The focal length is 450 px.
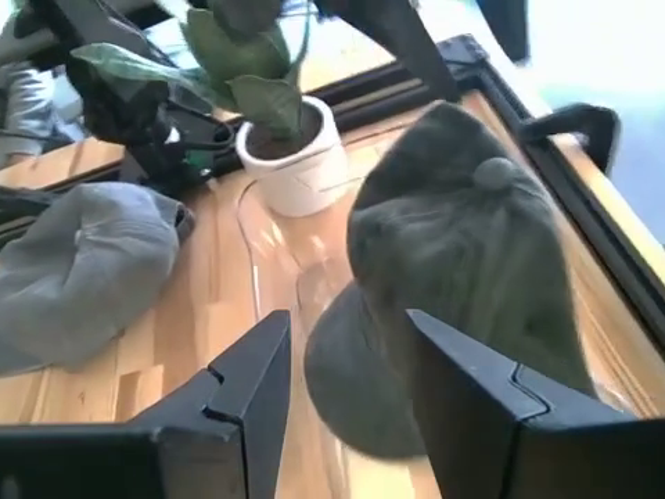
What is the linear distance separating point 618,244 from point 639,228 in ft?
0.073

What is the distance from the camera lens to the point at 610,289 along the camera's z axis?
0.334 m

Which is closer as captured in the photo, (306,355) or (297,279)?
(306,355)

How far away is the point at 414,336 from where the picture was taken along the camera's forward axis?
0.313 feet

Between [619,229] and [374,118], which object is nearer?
[619,229]

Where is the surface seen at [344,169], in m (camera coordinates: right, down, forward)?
(0.011, -0.079, 0.449)

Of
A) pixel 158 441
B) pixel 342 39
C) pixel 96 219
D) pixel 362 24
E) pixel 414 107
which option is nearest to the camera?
pixel 158 441

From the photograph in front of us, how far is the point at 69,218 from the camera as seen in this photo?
411 millimetres

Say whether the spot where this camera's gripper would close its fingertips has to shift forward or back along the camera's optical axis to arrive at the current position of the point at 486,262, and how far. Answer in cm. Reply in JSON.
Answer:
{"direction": "forward", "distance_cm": 7.9}

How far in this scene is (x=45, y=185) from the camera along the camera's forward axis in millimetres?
620

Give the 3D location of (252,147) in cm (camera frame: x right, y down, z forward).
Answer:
(-7.7, -9.8, 42.7)

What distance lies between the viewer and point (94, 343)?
39.6 centimetres

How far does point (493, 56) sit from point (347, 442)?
435mm

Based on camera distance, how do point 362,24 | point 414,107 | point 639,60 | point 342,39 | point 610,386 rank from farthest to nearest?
point 639,60
point 342,39
point 414,107
point 610,386
point 362,24

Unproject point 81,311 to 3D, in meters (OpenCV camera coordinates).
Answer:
(-0.218, 0.053, 0.373)

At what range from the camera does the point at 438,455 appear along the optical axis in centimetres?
8.5

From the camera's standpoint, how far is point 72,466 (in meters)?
0.033

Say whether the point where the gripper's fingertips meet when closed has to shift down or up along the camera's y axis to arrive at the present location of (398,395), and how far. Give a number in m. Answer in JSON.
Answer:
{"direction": "down", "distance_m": 0.075}

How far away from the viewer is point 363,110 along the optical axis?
0.509 metres

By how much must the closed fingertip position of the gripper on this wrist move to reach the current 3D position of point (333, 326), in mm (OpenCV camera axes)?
(-4, 39, 226)

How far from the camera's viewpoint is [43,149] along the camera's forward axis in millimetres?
1184

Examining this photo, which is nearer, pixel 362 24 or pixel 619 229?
pixel 362 24

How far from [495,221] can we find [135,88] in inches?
14.82

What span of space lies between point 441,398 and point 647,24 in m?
2.368

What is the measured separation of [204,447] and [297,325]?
34.5 centimetres

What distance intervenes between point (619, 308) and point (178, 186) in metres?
0.443

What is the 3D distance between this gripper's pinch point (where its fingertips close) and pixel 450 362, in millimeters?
35
